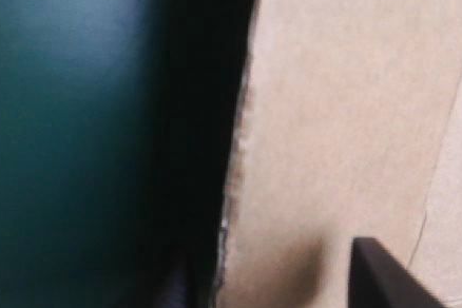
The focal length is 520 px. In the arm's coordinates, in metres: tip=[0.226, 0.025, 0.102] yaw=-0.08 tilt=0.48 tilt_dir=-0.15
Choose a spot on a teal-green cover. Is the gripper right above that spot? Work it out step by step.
Teal-green cover: pixel (39, 127)
Where the gripper would land: (224, 224)
Error right in the picture: about -0.040 m
Error up in the picture: about 0.036 m
Picture right, in the arm's axes = (cos(yaw), sin(yaw)) = (cos(-0.08), sin(-0.08)) = (0.997, -0.080)
Picture up, in the arm's axes = (-sin(yaw), cos(yaw)) = (0.080, 0.997)
Move = error right * picture right + error up * picture up = -0.040 * (0.997, -0.080) + 0.036 * (0.080, 0.997) = (-0.037, 0.039) m
Target = tip + move = (0.226, 0.025) + (-0.037, 0.039) = (0.189, 0.064) m
Length of the move = sqrt((-0.037)^2 + 0.039^2) = 0.054 m
Lined up (within 0.02 m)? 0.054 >= 0.02, so no
